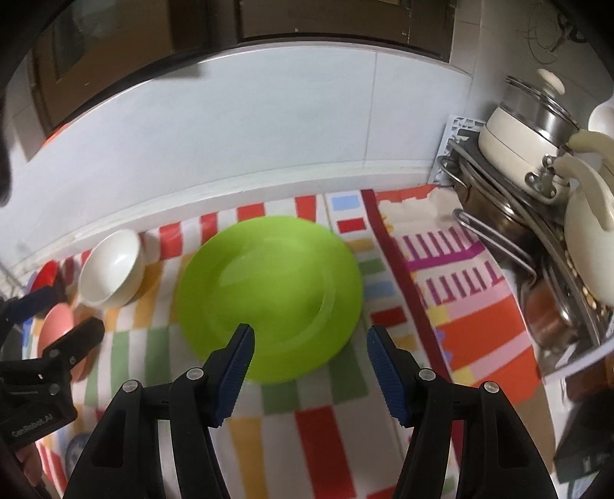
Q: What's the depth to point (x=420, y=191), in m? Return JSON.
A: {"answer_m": 0.364}
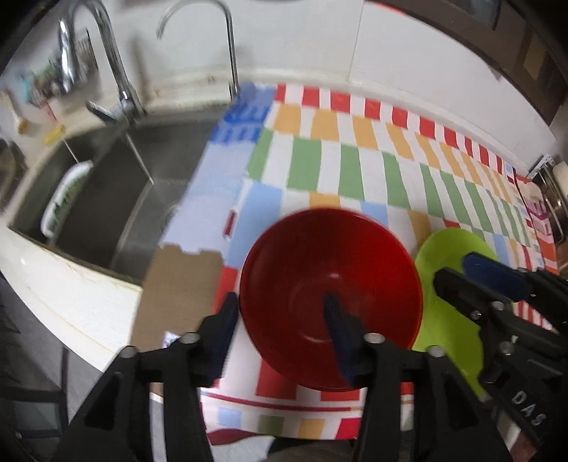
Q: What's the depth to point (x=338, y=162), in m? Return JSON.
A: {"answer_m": 0.280}
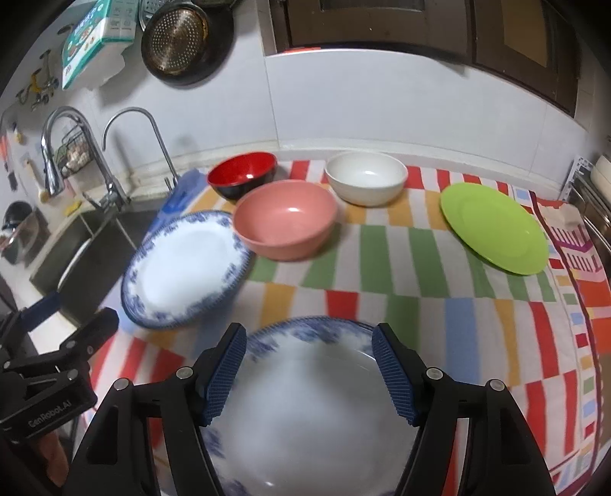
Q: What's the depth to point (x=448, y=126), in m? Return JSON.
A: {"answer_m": 0.325}
